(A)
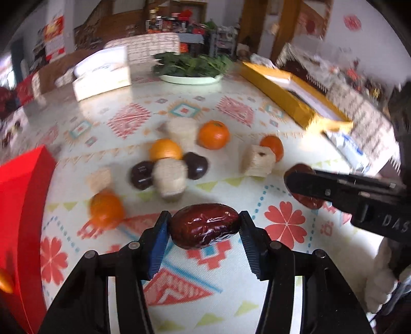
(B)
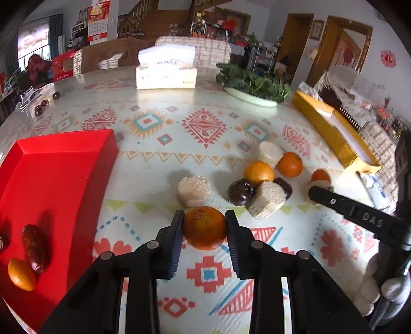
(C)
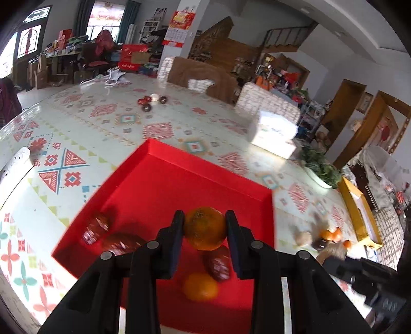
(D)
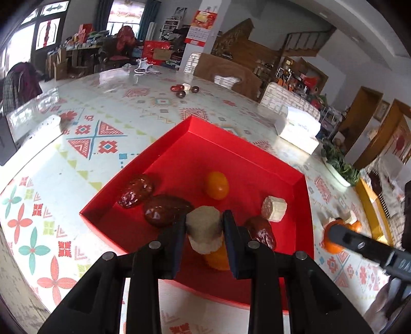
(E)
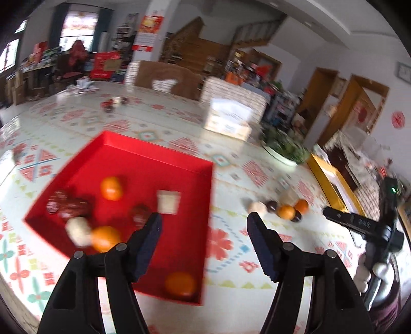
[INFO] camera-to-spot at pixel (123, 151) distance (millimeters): 285
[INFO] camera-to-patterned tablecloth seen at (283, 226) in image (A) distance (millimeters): 139
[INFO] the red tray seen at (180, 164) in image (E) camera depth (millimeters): 301
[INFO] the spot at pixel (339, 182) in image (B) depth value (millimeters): 219
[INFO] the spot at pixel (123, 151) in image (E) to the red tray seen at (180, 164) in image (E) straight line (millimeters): 121
